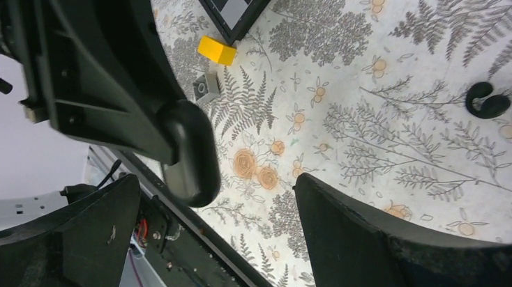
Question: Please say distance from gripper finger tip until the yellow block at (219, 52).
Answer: About 11.0 in.

